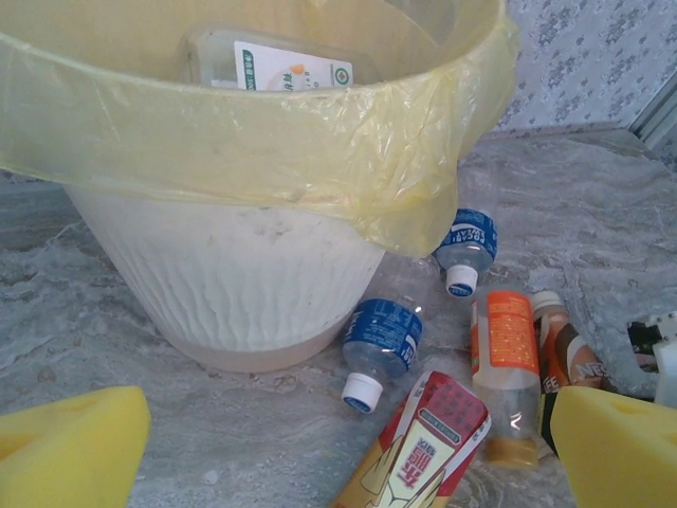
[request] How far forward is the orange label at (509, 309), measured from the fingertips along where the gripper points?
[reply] 25.8 cm.
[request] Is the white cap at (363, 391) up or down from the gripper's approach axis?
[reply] Down.
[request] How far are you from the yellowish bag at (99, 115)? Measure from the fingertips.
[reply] 12.0 cm.
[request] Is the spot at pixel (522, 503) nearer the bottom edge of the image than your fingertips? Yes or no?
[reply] Yes.
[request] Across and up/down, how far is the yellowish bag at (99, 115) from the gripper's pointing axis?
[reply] 8.1 cm left / 5.5 cm up.
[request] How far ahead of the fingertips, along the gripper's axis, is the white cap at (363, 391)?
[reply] 18.7 cm.
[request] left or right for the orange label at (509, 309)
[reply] Right.
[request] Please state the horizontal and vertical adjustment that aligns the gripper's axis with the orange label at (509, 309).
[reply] 15.0 cm right / 14.0 cm down.
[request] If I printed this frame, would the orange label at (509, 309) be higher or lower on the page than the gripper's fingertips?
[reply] Higher.
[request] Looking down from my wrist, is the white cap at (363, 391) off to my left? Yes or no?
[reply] No.
